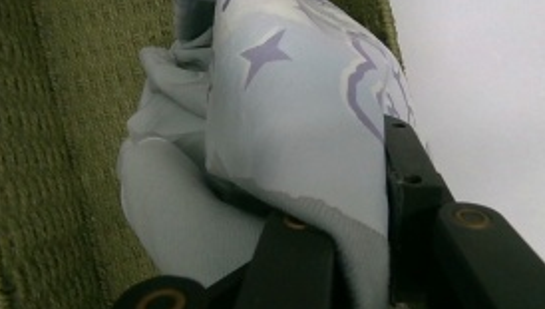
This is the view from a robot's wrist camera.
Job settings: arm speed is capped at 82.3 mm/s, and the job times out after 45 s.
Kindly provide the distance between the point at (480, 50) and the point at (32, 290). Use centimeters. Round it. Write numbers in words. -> thirty-seven centimetres
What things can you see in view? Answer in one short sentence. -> I can see a pale grey-blue cloth with purple designs, a ribbed green fabric surface, a plain white area and black gripper fingers.
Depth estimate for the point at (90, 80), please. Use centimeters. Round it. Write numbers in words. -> thirty-six centimetres
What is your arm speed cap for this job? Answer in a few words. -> 82.3 mm/s
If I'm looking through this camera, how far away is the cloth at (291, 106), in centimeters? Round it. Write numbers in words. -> nine centimetres
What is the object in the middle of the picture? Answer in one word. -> Cloth
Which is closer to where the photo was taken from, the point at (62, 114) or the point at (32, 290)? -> the point at (32, 290)
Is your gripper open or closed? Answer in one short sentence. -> It is closed on something held between its fingers.
